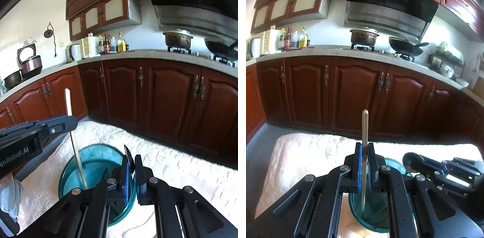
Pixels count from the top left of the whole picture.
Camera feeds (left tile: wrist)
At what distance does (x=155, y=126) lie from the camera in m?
0.937

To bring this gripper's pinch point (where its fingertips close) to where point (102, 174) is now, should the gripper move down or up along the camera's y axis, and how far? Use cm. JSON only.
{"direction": "down", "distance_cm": 4.8}

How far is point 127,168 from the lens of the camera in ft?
0.314

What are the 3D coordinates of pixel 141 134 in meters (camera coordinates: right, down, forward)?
(0.224, 0.145, 1.083)

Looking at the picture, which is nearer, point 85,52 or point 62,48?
point 85,52

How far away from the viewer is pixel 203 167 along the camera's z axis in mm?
186

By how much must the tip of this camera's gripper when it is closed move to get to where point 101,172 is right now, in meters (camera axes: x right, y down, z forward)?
(-0.044, 0.044, 0.056)

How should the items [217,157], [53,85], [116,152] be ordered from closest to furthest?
[116,152], [217,157], [53,85]

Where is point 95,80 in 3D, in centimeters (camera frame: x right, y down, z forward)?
(-24.5, -39.7, 109.2)

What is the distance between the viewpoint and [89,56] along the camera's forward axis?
99.7cm

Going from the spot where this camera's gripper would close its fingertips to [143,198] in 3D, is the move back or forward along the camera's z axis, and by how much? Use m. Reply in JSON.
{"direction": "back", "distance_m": 0.063}

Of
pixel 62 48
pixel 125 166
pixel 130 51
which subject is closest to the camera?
pixel 125 166

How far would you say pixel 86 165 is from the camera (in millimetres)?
181

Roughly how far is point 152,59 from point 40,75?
97.6 centimetres

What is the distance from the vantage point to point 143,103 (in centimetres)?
89.8

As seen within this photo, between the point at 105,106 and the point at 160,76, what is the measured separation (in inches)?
26.63

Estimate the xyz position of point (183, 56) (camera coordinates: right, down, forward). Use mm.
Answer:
(367, -388, 520)

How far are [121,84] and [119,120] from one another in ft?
1.262

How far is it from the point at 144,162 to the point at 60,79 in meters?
1.154

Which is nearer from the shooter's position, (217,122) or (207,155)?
(217,122)

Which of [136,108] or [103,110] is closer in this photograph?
[136,108]

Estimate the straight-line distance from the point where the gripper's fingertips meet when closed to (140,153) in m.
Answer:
0.150

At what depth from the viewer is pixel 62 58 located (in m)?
1.394

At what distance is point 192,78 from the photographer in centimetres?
56.7

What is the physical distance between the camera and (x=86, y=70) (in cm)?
109.3

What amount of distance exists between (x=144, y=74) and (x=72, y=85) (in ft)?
2.664

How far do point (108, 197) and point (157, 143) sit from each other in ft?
3.401
